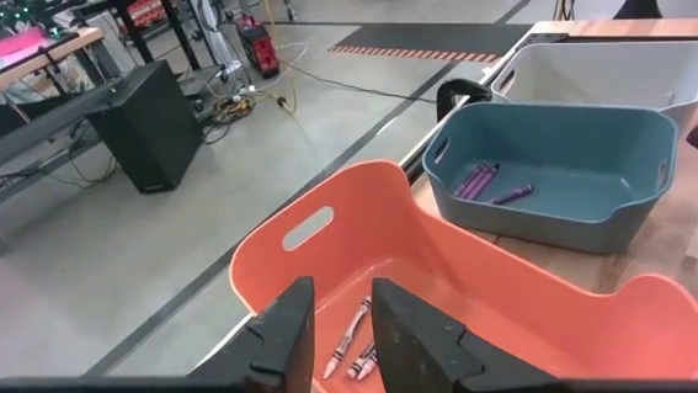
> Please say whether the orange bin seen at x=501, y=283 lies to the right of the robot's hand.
Yes
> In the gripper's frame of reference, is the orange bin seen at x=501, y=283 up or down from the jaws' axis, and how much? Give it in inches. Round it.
It's 4 inches down.
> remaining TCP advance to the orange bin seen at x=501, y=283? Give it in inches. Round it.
About 8 inches, forward only.
